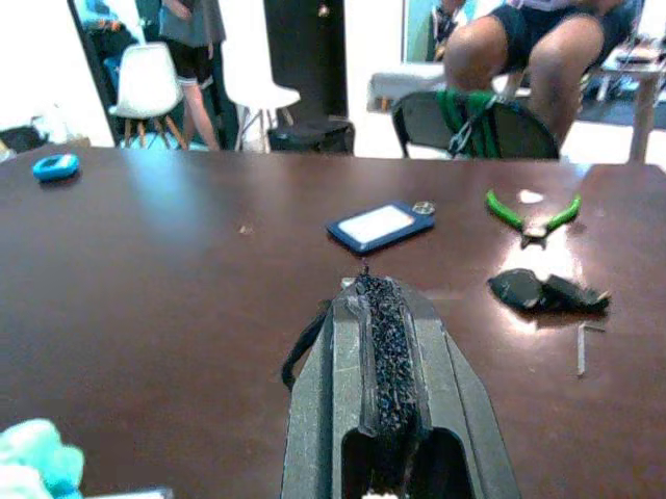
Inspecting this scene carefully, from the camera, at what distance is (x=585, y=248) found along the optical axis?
419 millimetres

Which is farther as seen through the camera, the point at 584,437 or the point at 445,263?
the point at 445,263

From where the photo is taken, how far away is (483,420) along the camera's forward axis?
6.8 cm

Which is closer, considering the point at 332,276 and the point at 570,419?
the point at 570,419

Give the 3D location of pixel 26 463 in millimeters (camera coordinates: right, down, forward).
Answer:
(-153, 109, 210)

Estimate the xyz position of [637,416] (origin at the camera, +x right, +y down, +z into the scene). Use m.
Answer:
(0.178, 0.101, 0.246)

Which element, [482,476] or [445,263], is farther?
[445,263]

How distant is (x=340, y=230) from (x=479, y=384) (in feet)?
1.34

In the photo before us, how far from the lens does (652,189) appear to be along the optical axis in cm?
52.4

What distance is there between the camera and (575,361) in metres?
0.29

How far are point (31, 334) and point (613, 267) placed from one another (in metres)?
0.53

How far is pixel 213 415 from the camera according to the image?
273 millimetres

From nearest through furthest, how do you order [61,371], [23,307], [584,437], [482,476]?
1. [482,476]
2. [584,437]
3. [61,371]
4. [23,307]

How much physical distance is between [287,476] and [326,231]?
0.45 metres

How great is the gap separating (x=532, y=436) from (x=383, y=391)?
214 millimetres

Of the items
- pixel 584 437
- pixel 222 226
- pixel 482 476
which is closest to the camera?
pixel 482 476

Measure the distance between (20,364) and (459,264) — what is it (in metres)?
0.39

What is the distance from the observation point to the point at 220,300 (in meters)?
0.39

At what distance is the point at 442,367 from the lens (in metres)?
0.08

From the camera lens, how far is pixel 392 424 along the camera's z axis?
2.69 inches

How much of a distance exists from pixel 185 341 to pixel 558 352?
0.928 ft

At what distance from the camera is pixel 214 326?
358 mm

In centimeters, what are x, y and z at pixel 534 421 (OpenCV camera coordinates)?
(11.9, 10.5, 24.8)
